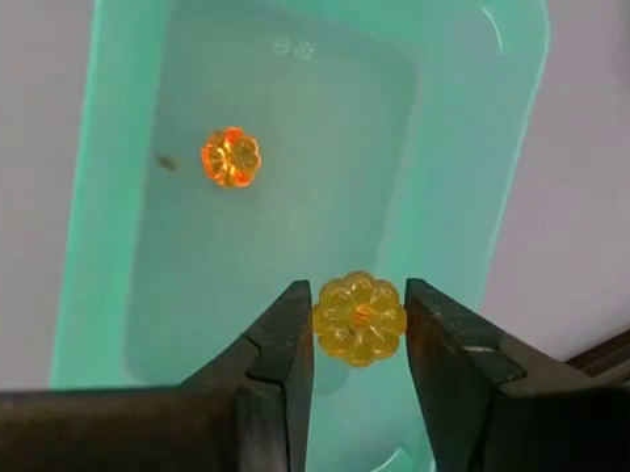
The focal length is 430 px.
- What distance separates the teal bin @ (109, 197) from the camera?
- 16.7 centimeters
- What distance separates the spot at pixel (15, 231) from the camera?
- 16.2 centimeters
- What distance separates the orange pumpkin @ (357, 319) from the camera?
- 10.1 centimeters
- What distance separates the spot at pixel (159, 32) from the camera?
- 16.1 centimeters
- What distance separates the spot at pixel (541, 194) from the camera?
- 21.5 centimeters
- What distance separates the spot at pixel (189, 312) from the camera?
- 18.4 centimeters
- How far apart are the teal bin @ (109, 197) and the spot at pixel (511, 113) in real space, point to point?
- 15.2 centimeters
